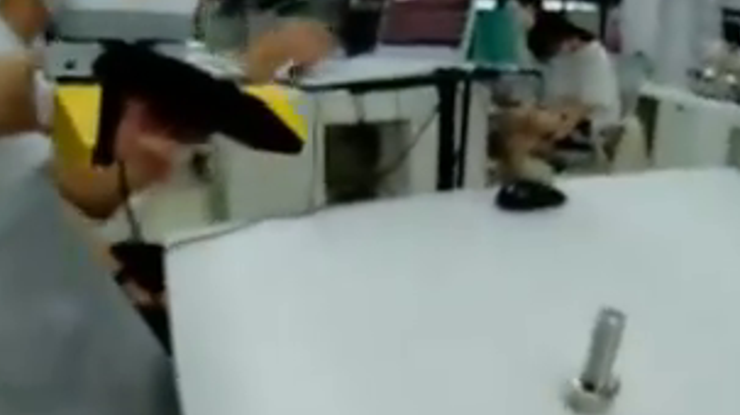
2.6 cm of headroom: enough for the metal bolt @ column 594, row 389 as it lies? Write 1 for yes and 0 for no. 0
